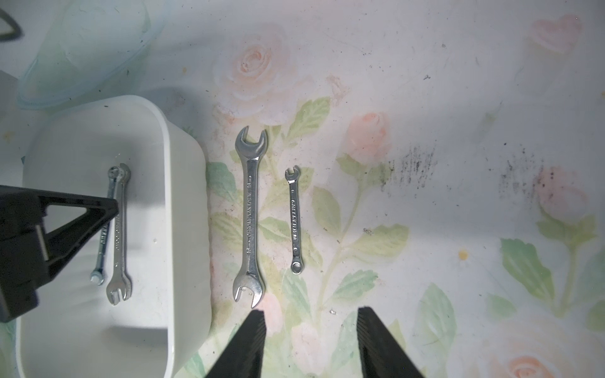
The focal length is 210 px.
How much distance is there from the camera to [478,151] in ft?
0.622

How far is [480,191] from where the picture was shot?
186 mm

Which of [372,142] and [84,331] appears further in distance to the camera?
[84,331]

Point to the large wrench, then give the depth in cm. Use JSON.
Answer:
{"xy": [249, 216], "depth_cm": 22.4}

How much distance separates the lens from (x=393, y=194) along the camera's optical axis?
200 mm

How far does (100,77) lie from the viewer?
0.288 metres

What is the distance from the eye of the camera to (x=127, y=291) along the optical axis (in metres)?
0.242

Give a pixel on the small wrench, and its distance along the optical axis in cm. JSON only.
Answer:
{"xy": [295, 219], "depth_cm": 21.6}

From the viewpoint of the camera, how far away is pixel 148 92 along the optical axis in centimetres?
26.8

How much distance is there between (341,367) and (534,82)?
0.962 ft

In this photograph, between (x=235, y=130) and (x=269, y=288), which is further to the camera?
(x=235, y=130)

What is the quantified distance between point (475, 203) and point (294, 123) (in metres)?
0.182

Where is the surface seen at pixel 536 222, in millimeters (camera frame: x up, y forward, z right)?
(-22, 176, 194)

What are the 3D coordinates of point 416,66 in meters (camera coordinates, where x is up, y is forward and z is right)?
(0.115, 0.206, 0.110)

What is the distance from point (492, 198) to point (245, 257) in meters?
0.234

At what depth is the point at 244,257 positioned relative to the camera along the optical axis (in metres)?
0.221

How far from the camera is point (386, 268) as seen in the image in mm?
196

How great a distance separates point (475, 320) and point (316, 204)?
0.163 meters

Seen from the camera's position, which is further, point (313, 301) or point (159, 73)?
point (159, 73)
